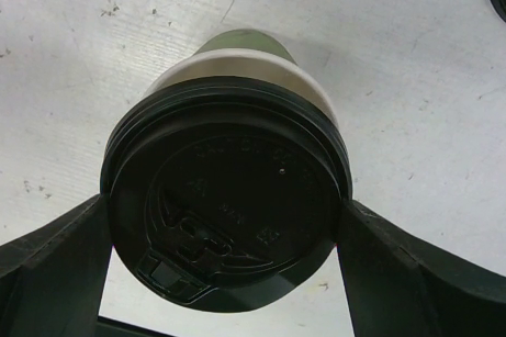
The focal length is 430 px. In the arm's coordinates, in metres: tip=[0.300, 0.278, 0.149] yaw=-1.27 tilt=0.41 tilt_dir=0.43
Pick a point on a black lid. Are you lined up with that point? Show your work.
Black lid: at (226, 203)
Where the gripper would land: (224, 206)
Gap right in the image ≈ 0.001 m
Gap up in the image ≈ 0.007 m
Image right, in the arm's axes = (cos(yaw), sin(yaw)) = (cos(-1.27), sin(-1.27)) = (0.296, -0.955)
Image up, in the arm's axes = (-sin(yaw), cos(yaw)) = (0.955, 0.296)
Move = gap right × image right + gap up × image up = 0.001 × (0.296, -0.955) + 0.007 × (0.955, 0.296) = (0.007, 0.001) m
New position = tip + move = (0.300, 0.278) + (0.007, 0.001) = (0.307, 0.279) m
Distance to move = √(0.007² + 0.001²) = 0.007 m
Lined up (within 0.02 m)? 0.007 < 0.02, so yes
